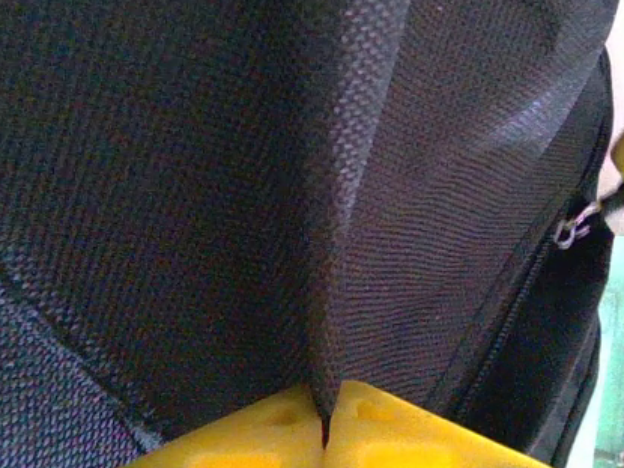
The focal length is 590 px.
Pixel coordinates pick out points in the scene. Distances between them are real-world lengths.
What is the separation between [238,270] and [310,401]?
24 millimetres

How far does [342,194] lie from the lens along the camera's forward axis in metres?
0.087

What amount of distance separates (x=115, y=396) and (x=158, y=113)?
0.045 metres

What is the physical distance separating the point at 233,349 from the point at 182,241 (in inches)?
0.82

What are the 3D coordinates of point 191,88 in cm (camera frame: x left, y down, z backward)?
(1.8, -2.2, -8.7)

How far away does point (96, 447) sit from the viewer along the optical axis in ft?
0.319

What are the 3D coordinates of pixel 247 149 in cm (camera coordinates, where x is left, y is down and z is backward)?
(1.0, -1.3, -9.1)

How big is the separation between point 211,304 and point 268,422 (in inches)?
0.99

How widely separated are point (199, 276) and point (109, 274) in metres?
0.014

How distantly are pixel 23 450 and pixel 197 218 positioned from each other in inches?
1.68

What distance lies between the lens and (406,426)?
7.7cm

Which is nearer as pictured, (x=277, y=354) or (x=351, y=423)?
(x=351, y=423)

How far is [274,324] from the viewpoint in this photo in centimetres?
9.8

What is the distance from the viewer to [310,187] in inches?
3.44

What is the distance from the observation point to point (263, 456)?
73 millimetres

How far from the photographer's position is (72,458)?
0.095m

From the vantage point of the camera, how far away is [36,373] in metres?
0.088

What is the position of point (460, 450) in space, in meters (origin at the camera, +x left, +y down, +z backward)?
(-0.018, 0.025, -0.071)

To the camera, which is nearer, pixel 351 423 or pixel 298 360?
pixel 351 423

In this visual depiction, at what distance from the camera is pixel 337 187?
87 millimetres
